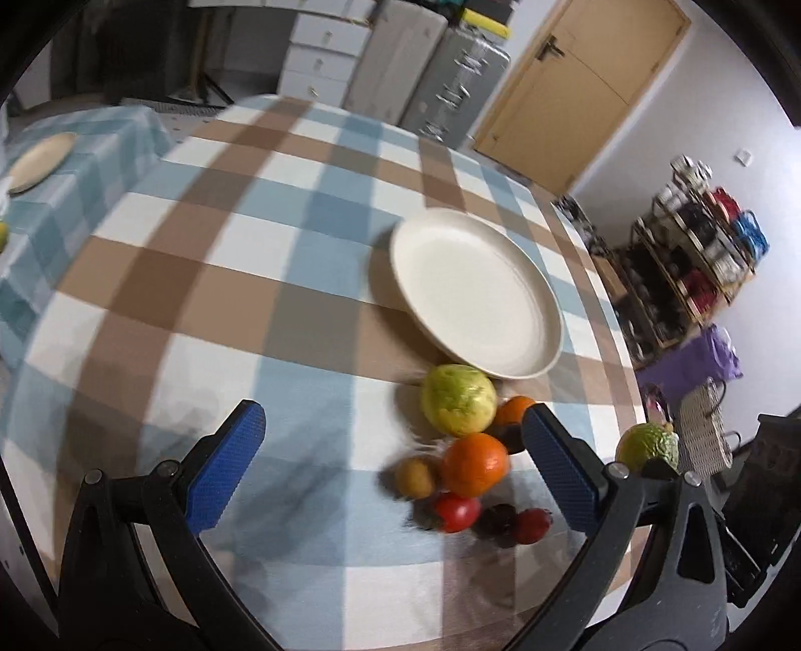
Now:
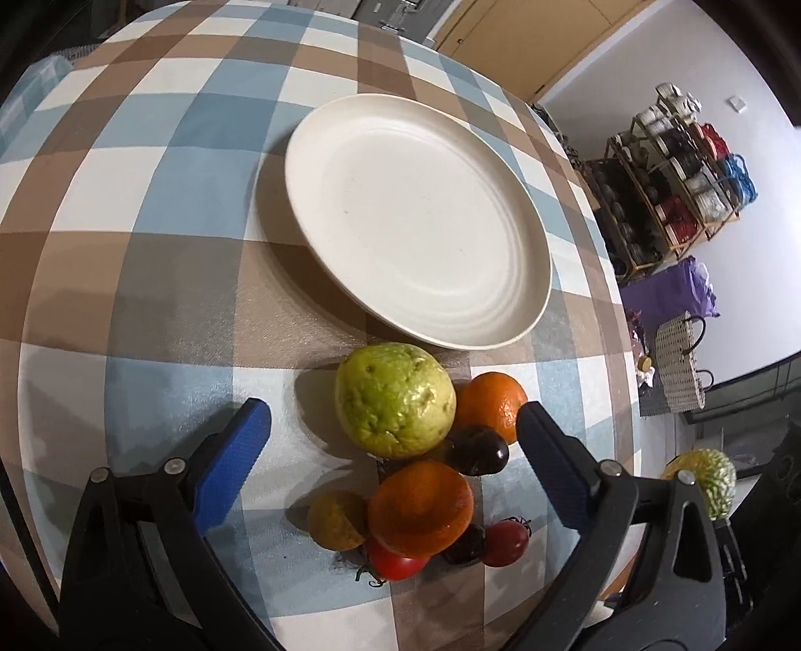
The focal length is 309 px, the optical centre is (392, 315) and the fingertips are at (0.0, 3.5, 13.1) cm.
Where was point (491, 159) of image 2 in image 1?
[520, 256]
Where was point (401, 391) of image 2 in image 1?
[466, 383]
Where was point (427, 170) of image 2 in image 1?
[477, 265]
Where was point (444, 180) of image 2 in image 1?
[488, 272]
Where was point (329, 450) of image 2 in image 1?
[414, 437]
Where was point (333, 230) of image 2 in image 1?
[419, 298]
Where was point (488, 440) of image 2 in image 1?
[517, 425]
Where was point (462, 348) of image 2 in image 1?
[500, 376]
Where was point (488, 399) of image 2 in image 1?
[517, 409]
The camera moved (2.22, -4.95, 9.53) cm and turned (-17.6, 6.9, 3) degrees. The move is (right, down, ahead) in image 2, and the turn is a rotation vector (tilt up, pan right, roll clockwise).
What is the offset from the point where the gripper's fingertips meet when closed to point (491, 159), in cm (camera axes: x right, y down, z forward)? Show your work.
Same point in image 1: (520, 256)
Lens distortion: too large to triangulate
Depth ≈ 25.9 cm
Right of the camera ≈ 9.5 cm
Down from the camera ≈ -15.0 cm
From the fingertips = (right, down, depth) - fingertips = (9.5, -15.0, 25.9) - (0.0, 3.5, 13.1) = (9.5, -18.5, 12.8) cm
Between the fingers? no
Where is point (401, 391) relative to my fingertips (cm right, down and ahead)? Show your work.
Same point in image 1: (466, 383)
Lens distortion: small
Corrected for the turn = (466, 383) rotated by (17.6, -6.9, -3) degrees = (427, 284)
Parallax in y = 284 - 391 = -107 px
Pixels from centre = 284 - 315 = -31 px
Depth = (focal length · move down - pixels from centre · move ahead) / parallax = (309 · (-4.95) - (-31) · 9.53) / (-107) = (-1529.55 - (-295.43)) / (-107) = -1234.12 / (-107) = 11.5 cm
Right of the camera = (x - centre x) · depth / focal length = (401 - 392) · 11.5 / 309 = 0.3 cm
Down from the camera = (y - centre y) · depth / focal length = (391 - 315) · 11.5 / 309 = 2.8 cm
From the fingertips = (right, down, depth) - fingertips = (0.3, 2.8, 11.5) - (0.0, 3.5, 13.1) = (0.3, -0.7, -1.6) cm
Between the fingers? yes
